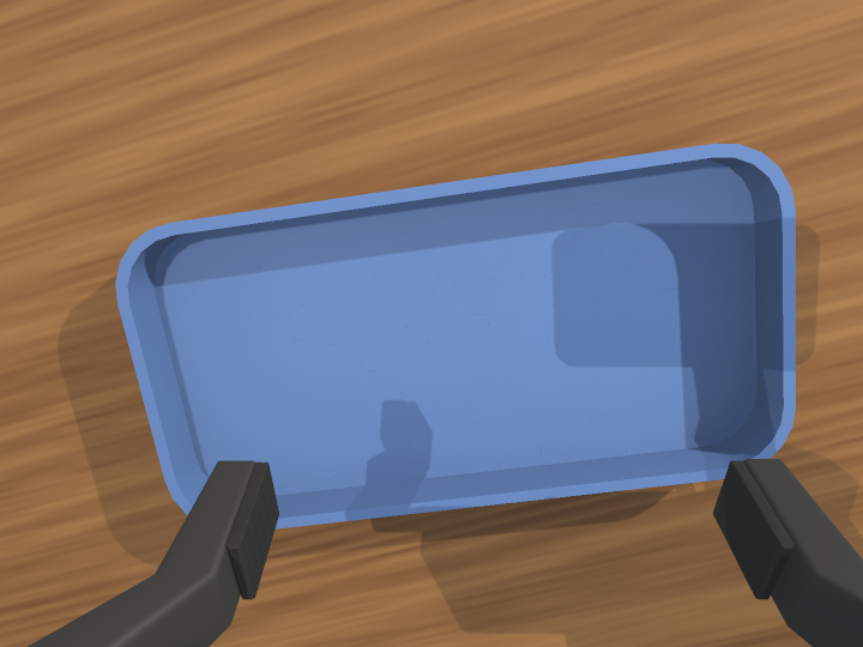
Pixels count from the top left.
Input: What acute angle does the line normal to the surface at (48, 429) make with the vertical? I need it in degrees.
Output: 0
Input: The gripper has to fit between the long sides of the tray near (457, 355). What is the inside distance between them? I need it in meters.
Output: 0.09
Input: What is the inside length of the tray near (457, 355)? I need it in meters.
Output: 0.17
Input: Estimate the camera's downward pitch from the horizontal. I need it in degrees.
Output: 77
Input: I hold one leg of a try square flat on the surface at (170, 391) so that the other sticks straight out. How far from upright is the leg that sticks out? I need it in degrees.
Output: 90
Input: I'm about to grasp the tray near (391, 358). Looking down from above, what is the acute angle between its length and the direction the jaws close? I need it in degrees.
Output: 8
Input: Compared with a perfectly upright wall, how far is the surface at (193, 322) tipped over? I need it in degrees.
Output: 90
